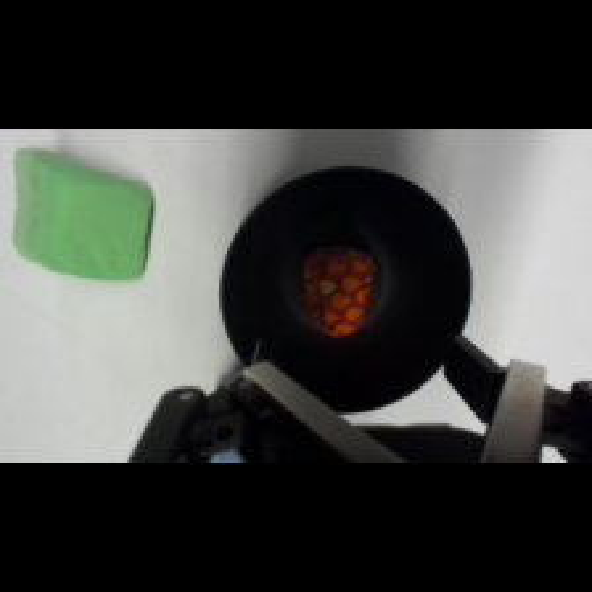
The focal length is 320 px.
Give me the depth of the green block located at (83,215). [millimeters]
The green block located at (83,215) is at a depth of 220 mm.
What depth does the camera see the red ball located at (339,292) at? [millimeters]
Measured from the camera, the red ball located at (339,292) is 247 mm away.
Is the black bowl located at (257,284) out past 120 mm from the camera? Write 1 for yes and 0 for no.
1
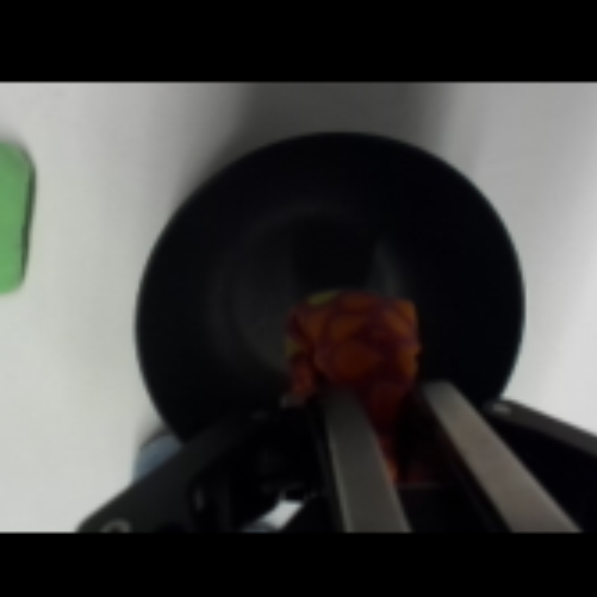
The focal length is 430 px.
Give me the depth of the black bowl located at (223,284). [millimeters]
The black bowl located at (223,284) is at a depth of 235 mm.
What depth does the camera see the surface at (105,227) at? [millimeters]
Measured from the camera, the surface at (105,227) is 229 mm away.
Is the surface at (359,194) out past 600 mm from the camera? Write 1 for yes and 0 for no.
0
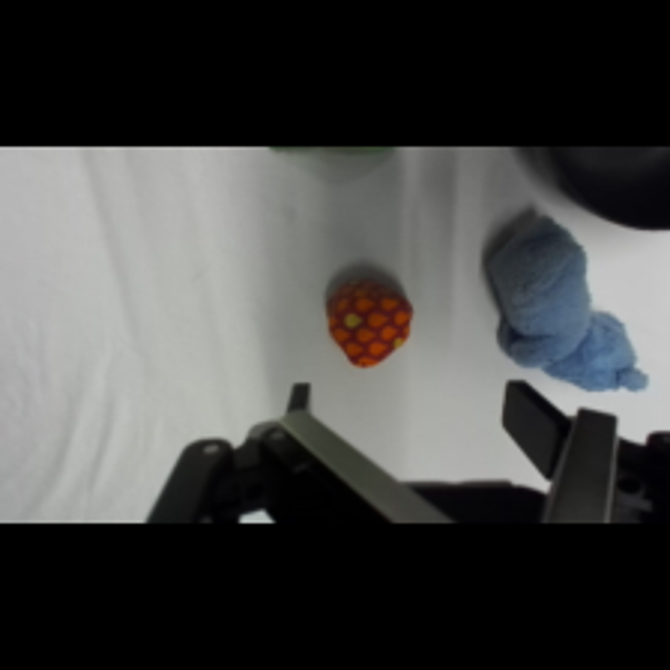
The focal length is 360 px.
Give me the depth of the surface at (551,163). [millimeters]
The surface at (551,163) is at a depth of 243 mm.
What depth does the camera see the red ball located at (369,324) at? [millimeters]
Measured from the camera, the red ball located at (369,324) is 278 mm away.
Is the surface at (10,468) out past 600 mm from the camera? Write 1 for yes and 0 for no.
0
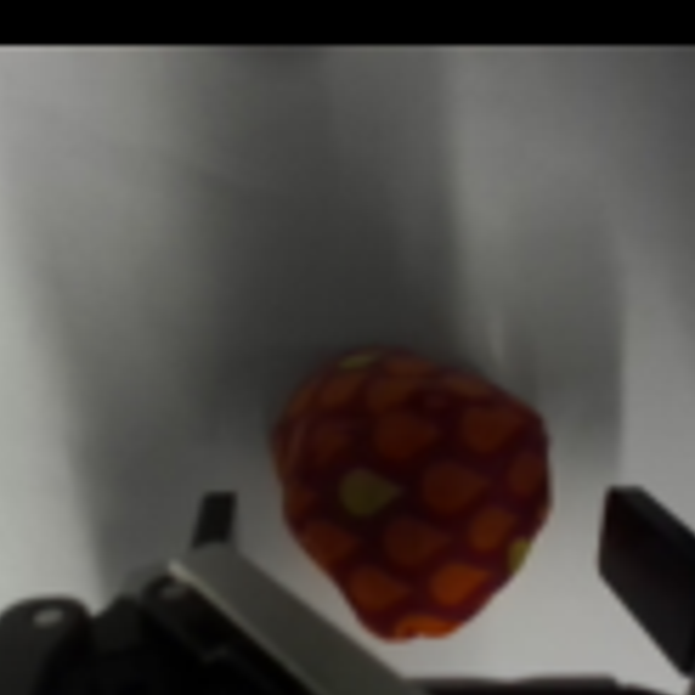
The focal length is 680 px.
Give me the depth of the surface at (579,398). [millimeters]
The surface at (579,398) is at a depth of 203 mm.
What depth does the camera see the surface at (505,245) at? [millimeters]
Measured from the camera, the surface at (505,245) is 192 mm away.
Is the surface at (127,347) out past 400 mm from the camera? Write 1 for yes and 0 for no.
0
